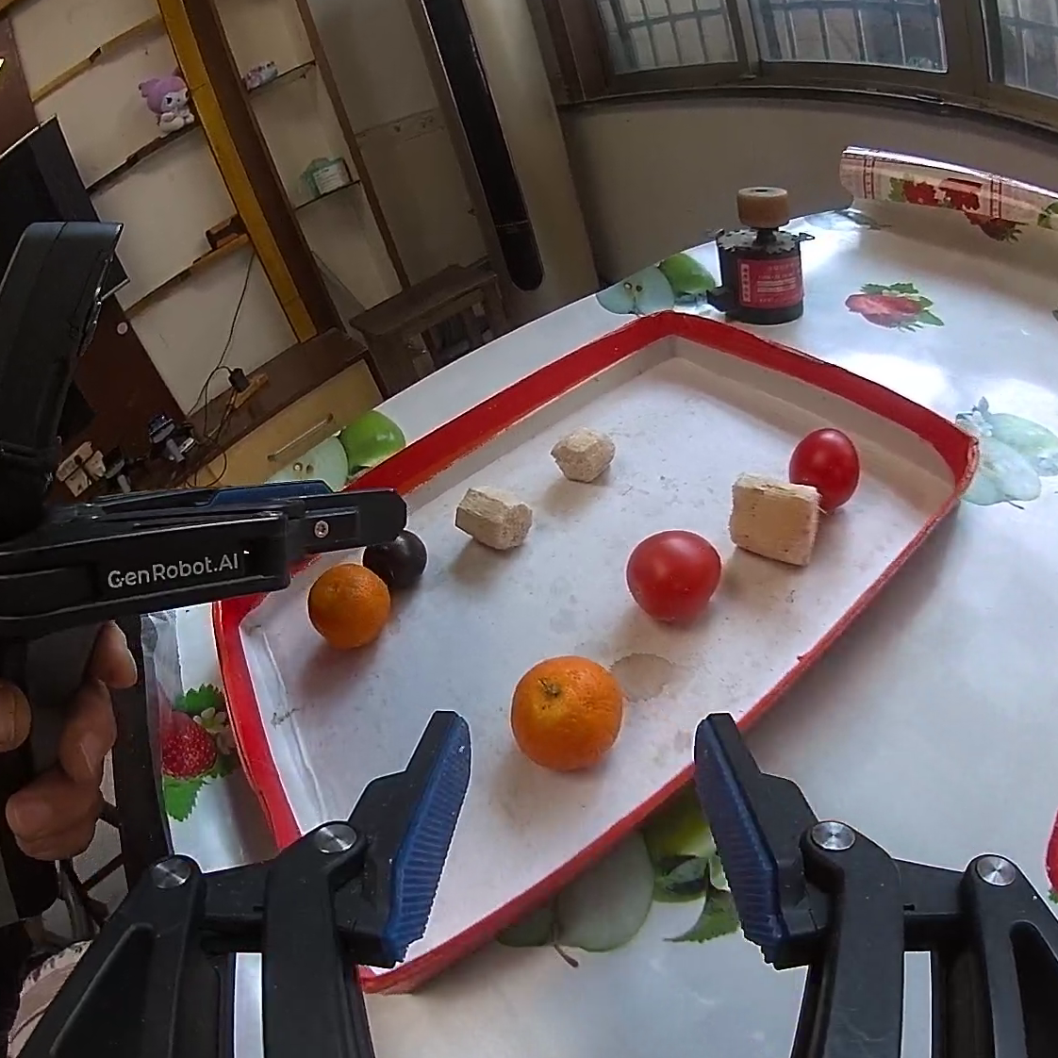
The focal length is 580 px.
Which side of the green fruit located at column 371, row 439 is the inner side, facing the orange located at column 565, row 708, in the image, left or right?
right
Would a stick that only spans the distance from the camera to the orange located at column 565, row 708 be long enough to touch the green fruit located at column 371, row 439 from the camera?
no
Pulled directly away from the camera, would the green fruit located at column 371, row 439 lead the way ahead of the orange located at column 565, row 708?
yes
